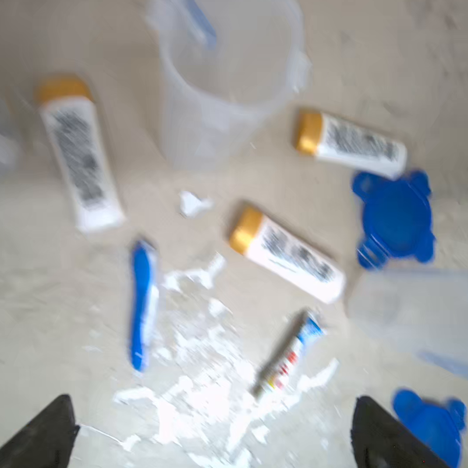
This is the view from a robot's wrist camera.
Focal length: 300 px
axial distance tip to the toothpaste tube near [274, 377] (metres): 0.139
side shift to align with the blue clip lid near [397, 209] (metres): 0.208 to the right
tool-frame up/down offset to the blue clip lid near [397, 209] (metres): 0.026 down
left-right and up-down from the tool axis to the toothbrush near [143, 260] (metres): 0.062 to the left, then 0.040 down
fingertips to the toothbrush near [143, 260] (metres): 0.183
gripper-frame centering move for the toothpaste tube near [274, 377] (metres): 0.060 to the right, then 0.145 down
